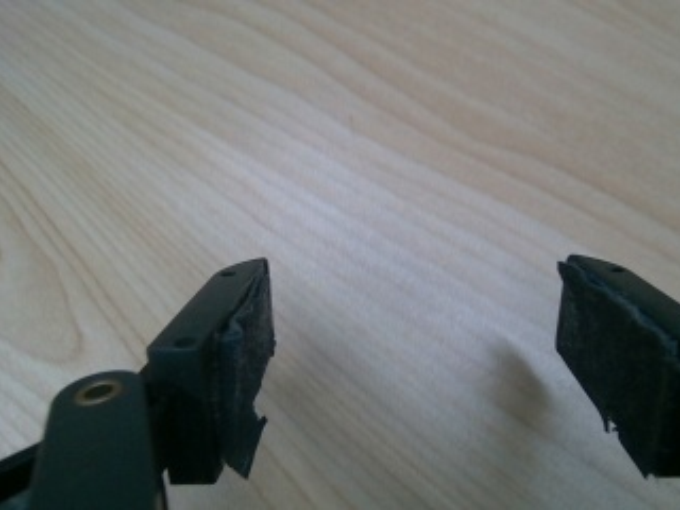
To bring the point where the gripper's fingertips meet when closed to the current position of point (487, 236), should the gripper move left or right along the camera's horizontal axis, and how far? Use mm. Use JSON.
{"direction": "right", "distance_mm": 24}

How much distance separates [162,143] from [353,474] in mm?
112

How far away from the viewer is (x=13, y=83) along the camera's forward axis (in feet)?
0.54

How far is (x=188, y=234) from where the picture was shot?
0.13 metres

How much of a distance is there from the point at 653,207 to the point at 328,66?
116mm

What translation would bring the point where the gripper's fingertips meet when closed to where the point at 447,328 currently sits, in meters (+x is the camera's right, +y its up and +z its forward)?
(0.009, -0.012, 0.005)

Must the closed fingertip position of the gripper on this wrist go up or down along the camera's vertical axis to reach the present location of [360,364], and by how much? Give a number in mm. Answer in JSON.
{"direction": "down", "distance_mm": 20}

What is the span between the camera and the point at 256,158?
5.67 inches

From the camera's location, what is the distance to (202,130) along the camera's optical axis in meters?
0.15

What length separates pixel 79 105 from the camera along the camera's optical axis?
0.517ft

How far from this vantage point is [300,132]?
14.9 cm

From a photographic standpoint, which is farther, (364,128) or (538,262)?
(364,128)

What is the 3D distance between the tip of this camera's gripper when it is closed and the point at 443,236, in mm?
24

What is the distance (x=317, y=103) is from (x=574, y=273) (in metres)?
0.10

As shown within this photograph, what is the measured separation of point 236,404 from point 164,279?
0.212ft

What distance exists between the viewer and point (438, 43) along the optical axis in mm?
170

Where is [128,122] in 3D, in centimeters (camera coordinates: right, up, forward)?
(-6.7, 4.3, 15.3)

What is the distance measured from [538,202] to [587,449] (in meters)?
0.07

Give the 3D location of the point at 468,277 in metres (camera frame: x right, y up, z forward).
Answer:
(0.035, -0.006, 0.122)

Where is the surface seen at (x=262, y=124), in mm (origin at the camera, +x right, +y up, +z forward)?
(-25, 42, 151)

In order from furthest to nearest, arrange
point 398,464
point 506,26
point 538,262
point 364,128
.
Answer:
point 506,26 > point 364,128 > point 538,262 > point 398,464

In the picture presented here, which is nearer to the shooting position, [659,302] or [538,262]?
[659,302]

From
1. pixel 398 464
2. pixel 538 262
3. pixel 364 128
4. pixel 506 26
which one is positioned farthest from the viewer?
pixel 506 26

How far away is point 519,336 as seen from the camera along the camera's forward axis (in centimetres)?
11.4

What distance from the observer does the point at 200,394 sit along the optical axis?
0.06 meters

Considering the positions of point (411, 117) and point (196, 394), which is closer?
point (196, 394)
